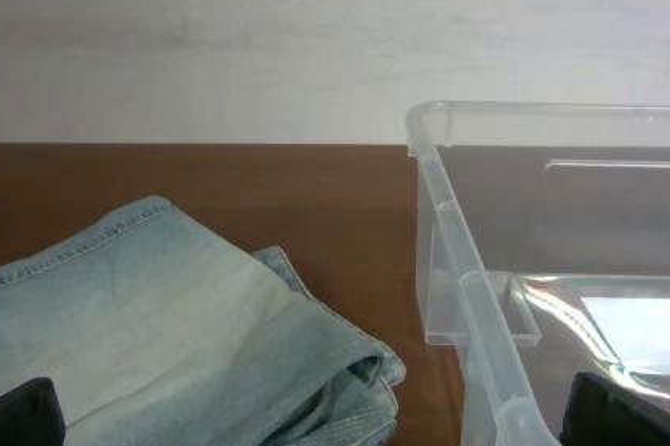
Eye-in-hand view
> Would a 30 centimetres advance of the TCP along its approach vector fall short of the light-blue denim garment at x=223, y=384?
no
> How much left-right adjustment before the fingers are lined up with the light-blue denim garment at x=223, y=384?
49 millimetres to the left
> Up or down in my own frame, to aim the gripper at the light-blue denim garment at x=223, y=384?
down
